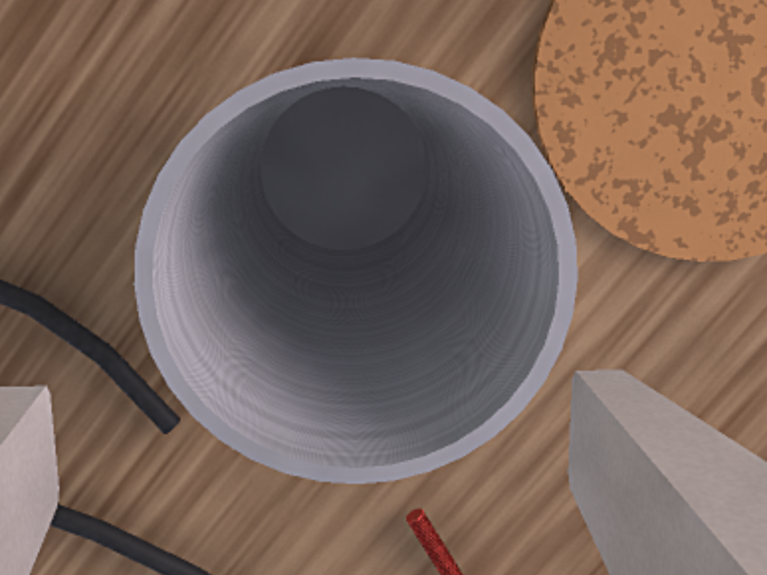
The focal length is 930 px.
- In this picture, the bolt is left of the gripper or right?
- right
- how far do I still have to push forward to be even with the bolt
- 12.1 cm
- Could you work out how far sideways the hand has to go to line up with the coaster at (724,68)?
- right 10.9 cm
- how far forward must the claw go to be level with the cup
- 11.1 cm
- in gripper frame, up/down to the bolt?
- down 10.5 cm
- Vertical misalignment, gripper frame, to the coaster: how much and which way?
- up 3.9 cm
